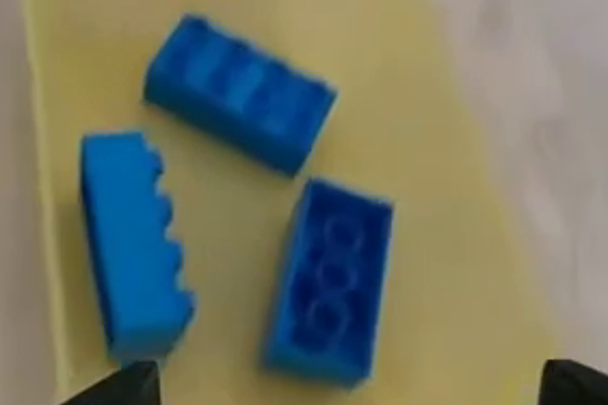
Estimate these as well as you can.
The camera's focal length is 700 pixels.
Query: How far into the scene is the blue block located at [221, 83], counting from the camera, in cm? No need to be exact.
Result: 24
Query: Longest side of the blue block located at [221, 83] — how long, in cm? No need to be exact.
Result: 6
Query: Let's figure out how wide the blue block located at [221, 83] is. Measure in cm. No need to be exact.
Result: 3
